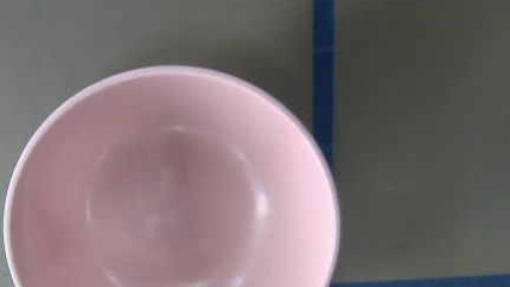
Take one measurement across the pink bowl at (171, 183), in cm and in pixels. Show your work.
Real size ≈ 13.3 cm
Edge pixels: (5, 247), (331, 181)
Size in pixels = √((331 - 5)² + (247 - 181)²) = 333 px
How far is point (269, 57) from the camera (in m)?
0.256
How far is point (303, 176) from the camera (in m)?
0.226
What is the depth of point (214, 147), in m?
0.252
